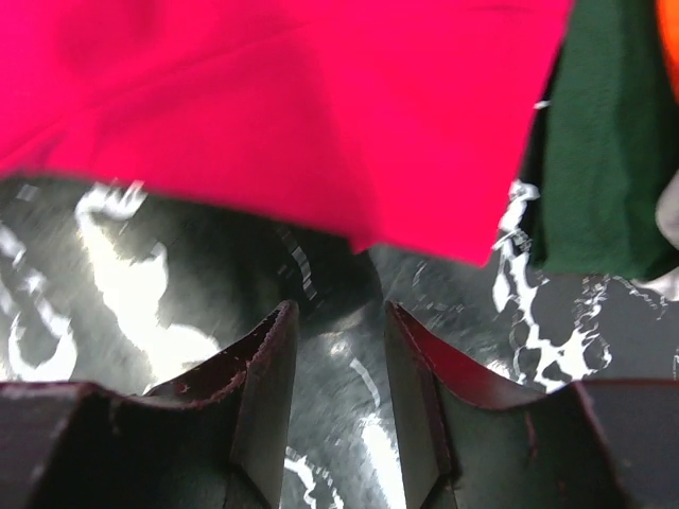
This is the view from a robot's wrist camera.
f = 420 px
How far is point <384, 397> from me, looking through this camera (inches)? Approximately 7 inches
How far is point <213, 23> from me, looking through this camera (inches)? Approximately 5 inches
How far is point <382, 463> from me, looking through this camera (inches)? Approximately 7 inches
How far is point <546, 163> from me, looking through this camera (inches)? Approximately 6 inches
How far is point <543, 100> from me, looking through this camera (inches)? Approximately 6 inches
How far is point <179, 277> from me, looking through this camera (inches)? Approximately 6 inches
